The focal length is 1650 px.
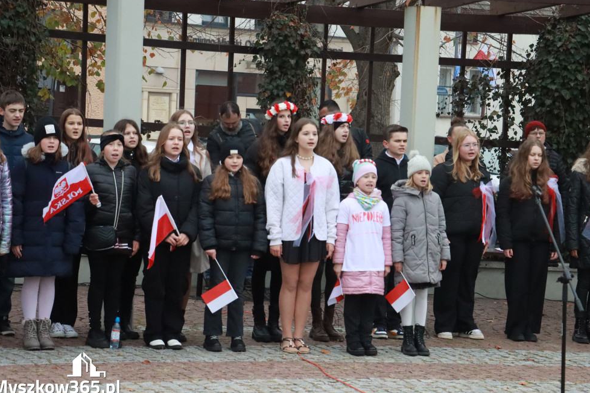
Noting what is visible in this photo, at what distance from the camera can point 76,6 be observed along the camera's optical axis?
70.9 feet

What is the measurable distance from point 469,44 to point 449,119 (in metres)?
1.26

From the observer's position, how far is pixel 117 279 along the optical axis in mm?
14158

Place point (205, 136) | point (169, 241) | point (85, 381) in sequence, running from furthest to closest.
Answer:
point (205, 136)
point (169, 241)
point (85, 381)

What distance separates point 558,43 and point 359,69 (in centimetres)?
316

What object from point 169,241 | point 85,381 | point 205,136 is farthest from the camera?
point 205,136

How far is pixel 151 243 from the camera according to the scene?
13.7 metres

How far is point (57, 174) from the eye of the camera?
45.5 ft

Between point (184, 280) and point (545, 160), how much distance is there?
13.6 ft

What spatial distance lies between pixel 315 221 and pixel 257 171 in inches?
58.5

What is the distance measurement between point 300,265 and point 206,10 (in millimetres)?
8223

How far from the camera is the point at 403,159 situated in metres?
16.4

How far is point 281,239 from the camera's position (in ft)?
46.6

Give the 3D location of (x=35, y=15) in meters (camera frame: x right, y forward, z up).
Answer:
(-2.98, 18.96, 2.07)

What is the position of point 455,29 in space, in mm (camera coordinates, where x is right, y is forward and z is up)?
(2288, 23548, 2387)

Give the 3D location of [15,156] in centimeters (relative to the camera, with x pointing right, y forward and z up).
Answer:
(-243, 1435, 35)

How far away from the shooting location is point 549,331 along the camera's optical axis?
17657mm

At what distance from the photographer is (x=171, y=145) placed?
46.2ft

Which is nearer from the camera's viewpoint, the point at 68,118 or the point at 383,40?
the point at 68,118

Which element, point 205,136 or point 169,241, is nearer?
point 169,241

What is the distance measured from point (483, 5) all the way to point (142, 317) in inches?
526

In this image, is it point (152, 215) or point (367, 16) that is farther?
point (367, 16)

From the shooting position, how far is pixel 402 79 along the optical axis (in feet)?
66.7
